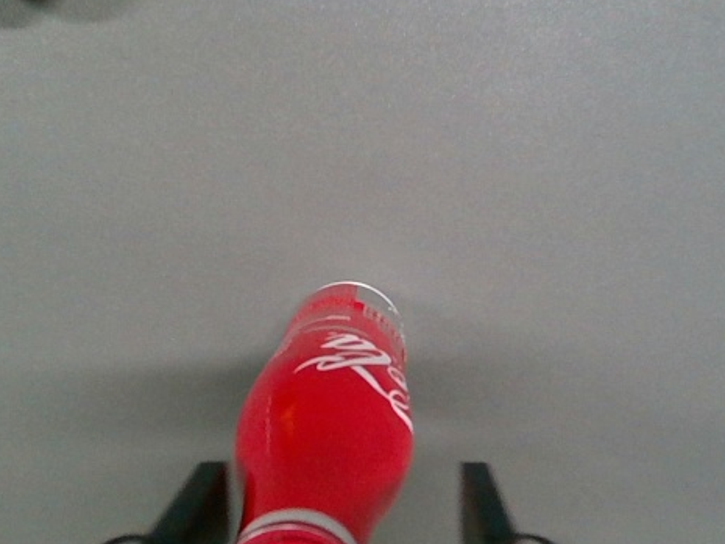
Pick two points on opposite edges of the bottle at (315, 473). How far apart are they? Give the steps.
Physical size ≈ 3.9 cm
Endpoints: (236, 462), (397, 486)
Size in the image = √((397 - 236)² + (486 - 462)²) = 163 px
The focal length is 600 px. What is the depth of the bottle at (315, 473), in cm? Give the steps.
Distance from the camera = focal length · physical size / size in the image = 600 · 3.9 / 163 = 14.4 cm
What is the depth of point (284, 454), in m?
0.132
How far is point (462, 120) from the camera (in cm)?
26.1
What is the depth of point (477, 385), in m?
0.286
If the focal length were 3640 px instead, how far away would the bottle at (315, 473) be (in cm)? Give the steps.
Distance from the camera = focal length · physical size / size in the image = 3640 · 3.9 / 163 = 87.1 cm
